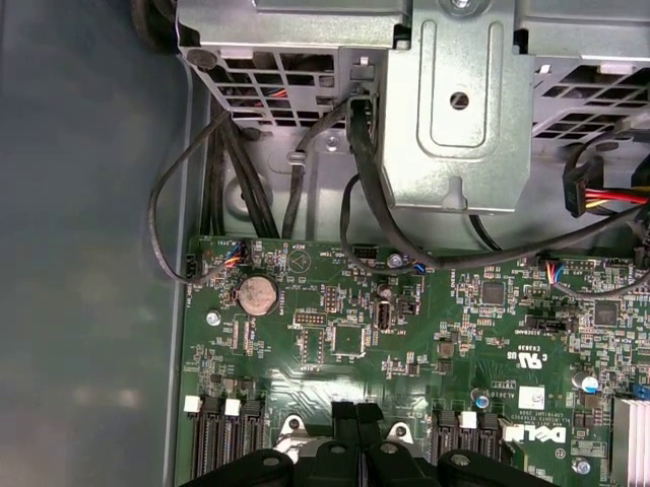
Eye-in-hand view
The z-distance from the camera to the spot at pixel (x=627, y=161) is 22 centimetres.
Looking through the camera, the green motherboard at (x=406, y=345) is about 21 centimetres away.
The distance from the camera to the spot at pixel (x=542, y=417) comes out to 21 centimetres.
